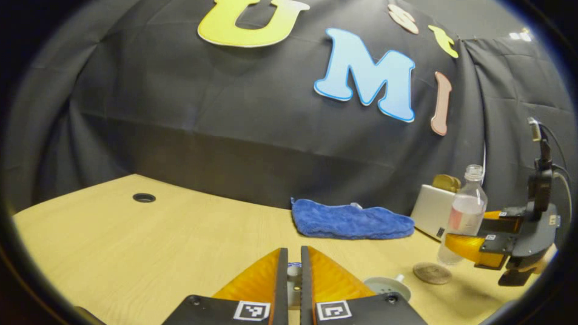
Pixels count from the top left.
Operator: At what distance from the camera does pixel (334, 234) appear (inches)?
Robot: Close to 16.1 in.
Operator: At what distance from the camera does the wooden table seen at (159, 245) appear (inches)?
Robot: Close to 8.7 in.
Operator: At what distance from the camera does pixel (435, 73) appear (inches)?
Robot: Close to 23.2 in.
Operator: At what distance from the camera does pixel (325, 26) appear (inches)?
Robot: Close to 21.2 in.
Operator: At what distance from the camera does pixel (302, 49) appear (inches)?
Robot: Close to 20.8 in.
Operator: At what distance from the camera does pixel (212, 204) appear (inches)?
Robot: Close to 18.4 in.
